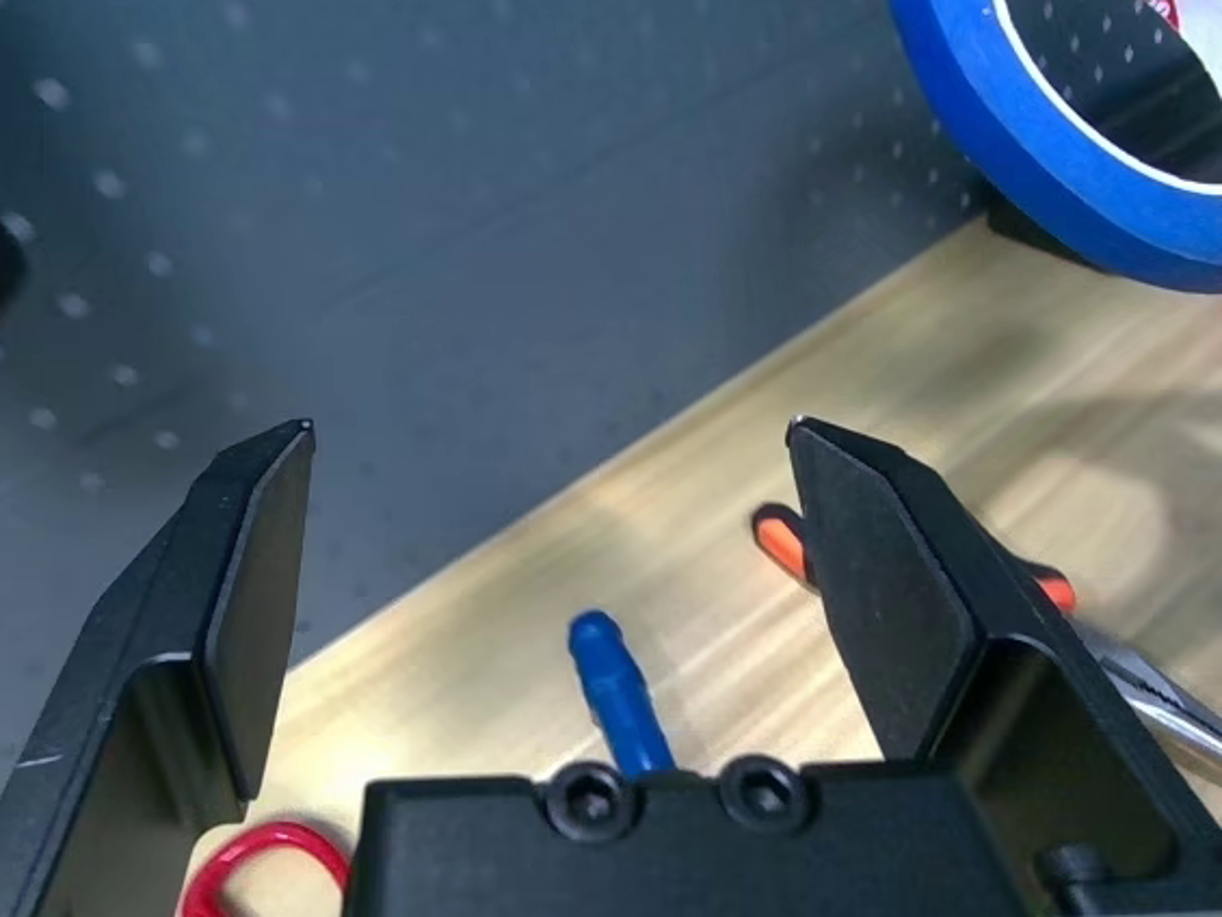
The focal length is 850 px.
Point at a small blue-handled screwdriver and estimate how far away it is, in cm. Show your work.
Pixel: (608, 673)
Opposite edges: (588, 705), (645, 684)
Size in the image = sqrt((645 - 588)^2 + (705 - 684)^2) = 61 px
Actual size ≈ 2.0 cm
Distance = focal length * actual size / size in the image = 850 * 2.0 / 61 = 27.9 cm
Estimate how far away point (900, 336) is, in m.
0.390
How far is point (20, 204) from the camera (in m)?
0.200
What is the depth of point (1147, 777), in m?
0.068
